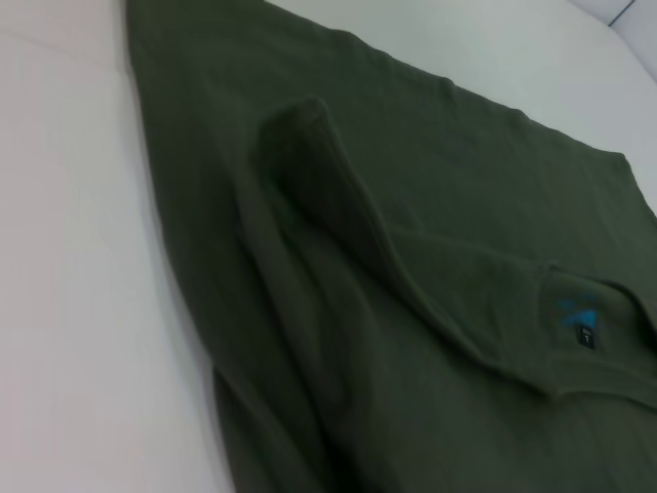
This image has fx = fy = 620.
How much farther point (438, 19) is than the shirt near (411, 258) from the camera: 282 mm.
How much farther point (631, 117) is than point (310, 306) from the camera: 521 mm.
How much farther point (613, 67) is than point (355, 31) from the camera: 412 mm.
How much farther point (331, 383) is than point (78, 441) from the camera: 51 mm.
The Euclidean distance from point (355, 31) to the shirt near (411, 258) measures 232 mm.
The estimated distance from point (438, 19) to point (331, 383) is 480 mm.
